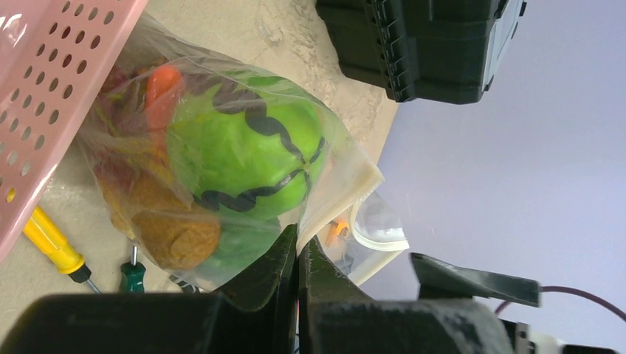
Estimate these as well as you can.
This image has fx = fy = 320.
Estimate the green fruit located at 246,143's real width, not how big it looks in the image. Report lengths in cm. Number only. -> 8
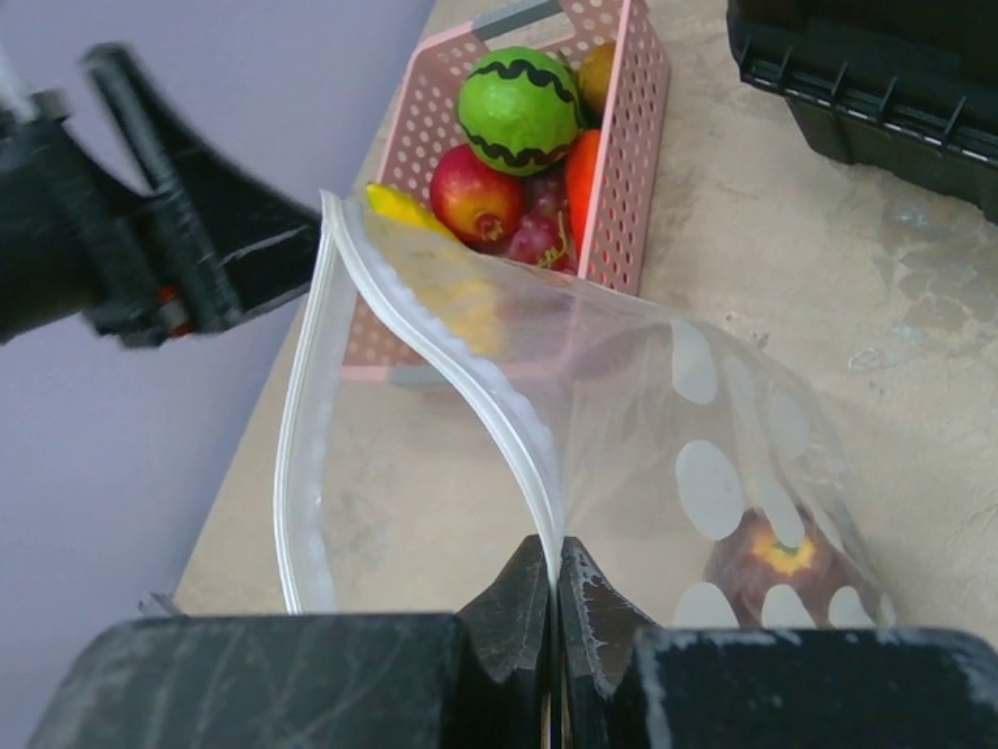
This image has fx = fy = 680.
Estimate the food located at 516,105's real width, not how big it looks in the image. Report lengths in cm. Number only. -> 8
